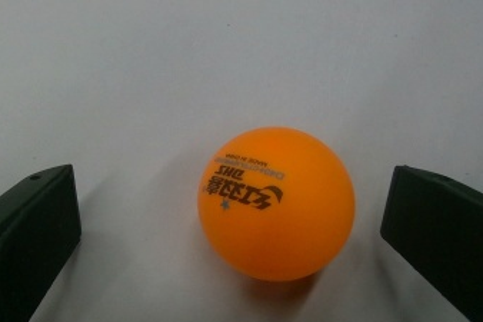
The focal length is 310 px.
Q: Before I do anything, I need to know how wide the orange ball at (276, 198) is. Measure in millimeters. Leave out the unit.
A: 36
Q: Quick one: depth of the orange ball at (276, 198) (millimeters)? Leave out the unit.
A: 66
